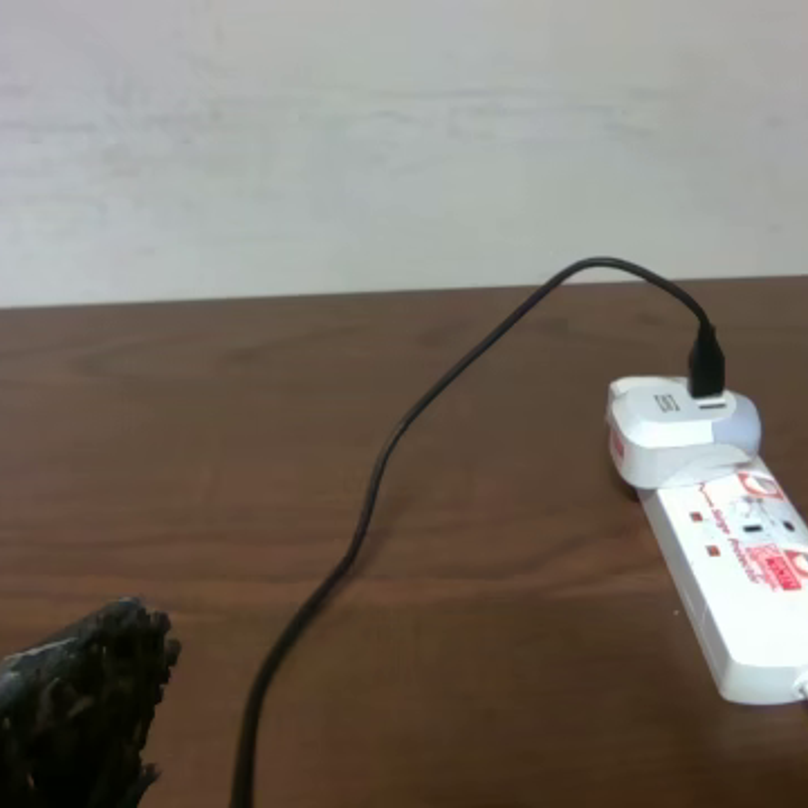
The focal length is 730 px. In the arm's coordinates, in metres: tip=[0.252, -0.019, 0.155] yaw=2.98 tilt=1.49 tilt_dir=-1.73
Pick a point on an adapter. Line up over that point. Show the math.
Adapter: at (676, 427)
Going straight down, the gripper lands: below the image
Error right in the image ≈ 0.075 m
Error up in the image ≈ 0.228 m
Image right, in the arm's axes = (cos(yaw), sin(yaw)) = (cos(2.98), sin(2.98)) = (-0.987, 0.161)
Image up, in the arm's axes = (-sin(yaw), cos(yaw)) = (-0.161, -0.987)
Move = error right * image right + error up * image up = 0.075 * (-0.987, 0.161) + 0.228 * (-0.161, -0.987) = (-0.111, -0.213) m
New position = tip + move = (0.252, -0.019) + (-0.111, -0.213) = (0.141, -0.232) m
Distance to move = sqrt((-0.111)^2 + (-0.213)^2) = 0.240 m
Already lined up (within 0.02 m)? 0.240 >= 0.02, so no
